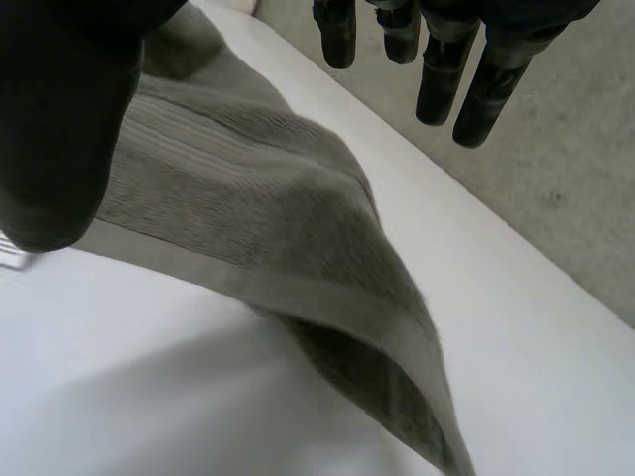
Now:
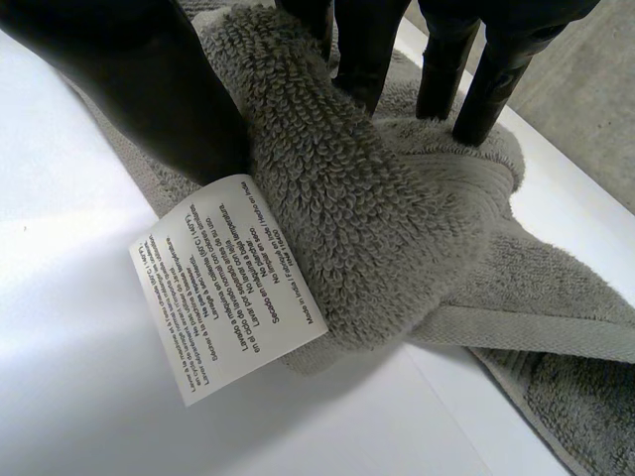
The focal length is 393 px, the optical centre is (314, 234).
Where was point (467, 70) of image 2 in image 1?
[385, 121]
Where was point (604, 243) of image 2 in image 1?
[500, 271]
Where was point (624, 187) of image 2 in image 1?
[519, 219]
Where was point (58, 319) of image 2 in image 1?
out of view
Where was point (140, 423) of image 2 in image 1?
out of view
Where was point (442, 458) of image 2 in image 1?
out of view
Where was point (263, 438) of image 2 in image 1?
out of view
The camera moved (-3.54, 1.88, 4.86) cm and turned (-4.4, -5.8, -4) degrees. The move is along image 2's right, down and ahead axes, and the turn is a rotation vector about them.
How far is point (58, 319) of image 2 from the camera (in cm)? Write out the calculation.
Match in image 1: out of view, so can't triangulate
Depth by eye ≈ 12.4 cm
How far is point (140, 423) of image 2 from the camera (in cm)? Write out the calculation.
Match in image 1: out of view, so can't triangulate
Depth by eye ≈ 11.5 cm
